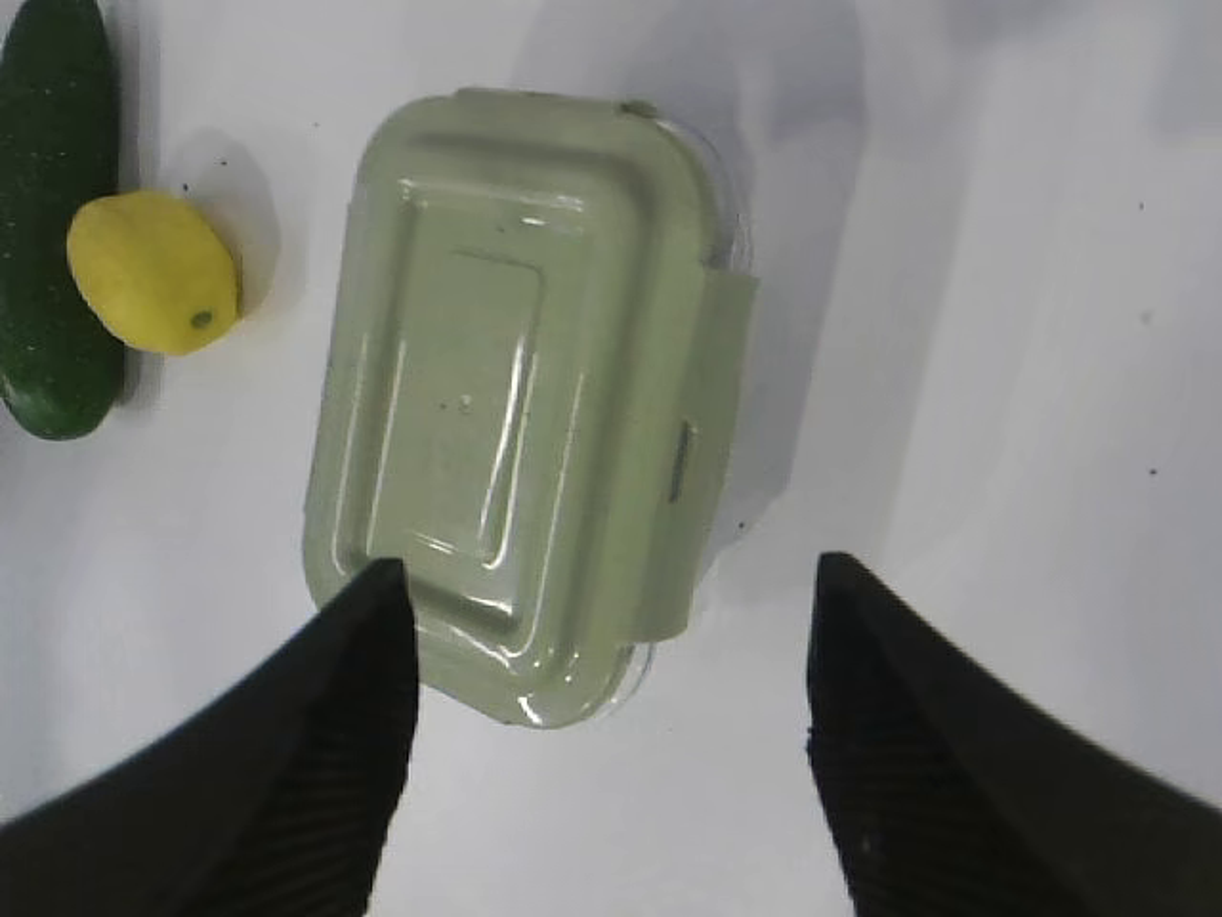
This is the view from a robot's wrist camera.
Question: Two boxes are each made to snugly fit one item, the lemon seen at <155, 272> or the lunch box seen at <514, 381>. Which box is made for the lemon seen at <155, 272>, the bigger box or the smaller box?
(A) the smaller box
(B) the bigger box
Answer: A

Question: If the hand sits mid-frame, which side of it, right or left, has more room to spare because of the cucumber seen at <52, 209>?
(A) left
(B) right
Answer: B

Question: Which of the lunch box seen at <514, 381> or the lemon seen at <155, 272> would a compact lightbox more easily hold for photographing?
(A) the lemon
(B) the lunch box
Answer: A

Question: Suppose the cucumber seen at <52, 209> moved straight down the image without any sideways drift. Would it end up in the left half of the frame?
(A) yes
(B) no
Answer: A

